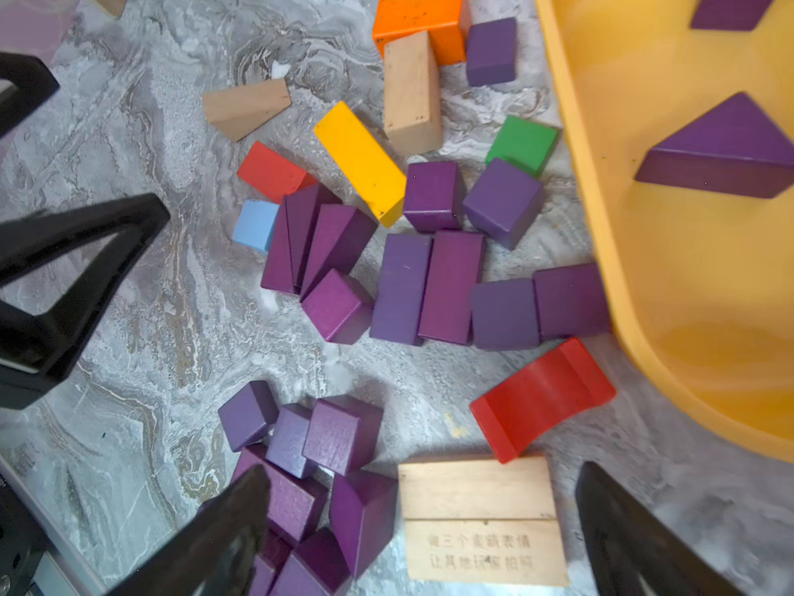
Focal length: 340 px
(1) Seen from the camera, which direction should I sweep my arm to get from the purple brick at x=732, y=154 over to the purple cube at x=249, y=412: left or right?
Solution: Left.
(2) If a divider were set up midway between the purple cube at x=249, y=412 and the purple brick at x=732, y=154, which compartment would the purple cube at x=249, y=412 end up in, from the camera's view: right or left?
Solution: Left.
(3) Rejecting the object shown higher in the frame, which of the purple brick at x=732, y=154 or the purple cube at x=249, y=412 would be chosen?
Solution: The purple cube.
